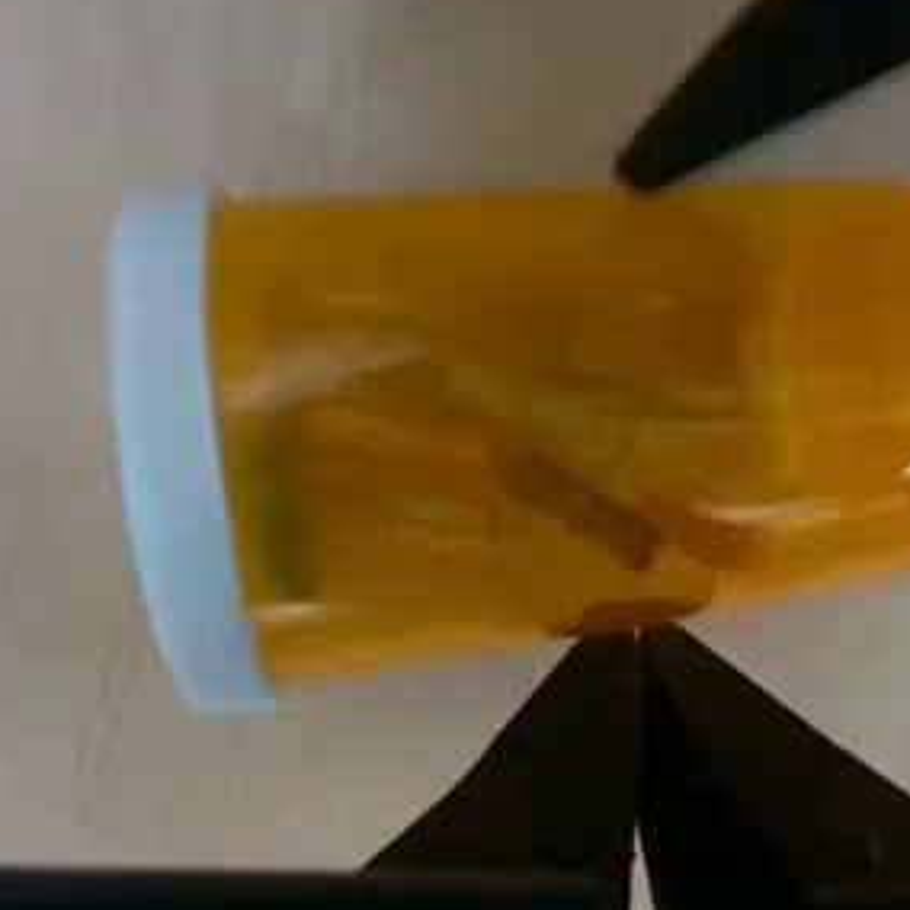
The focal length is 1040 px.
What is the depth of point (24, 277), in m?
0.109
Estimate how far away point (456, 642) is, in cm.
9.5
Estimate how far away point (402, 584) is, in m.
0.089
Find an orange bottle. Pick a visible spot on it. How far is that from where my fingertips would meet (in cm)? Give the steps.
Where the fingertips would meet: at (637, 674), depth ≈ 11.0 cm
Orange bottle: at (565, 430), depth ≈ 8.8 cm
Ahead = object depth − fingertip depth = 8.8 − 11.0 = -2.2 cm
Right of the fingertips ≈ -0.8 cm
Down from the fingertips ≈ -2.4 cm
Straight-line distance = √(ahead² + right² + down²) = √((-2.2)² + (-0.8)² + (-2.4)²) = 3.4 cm
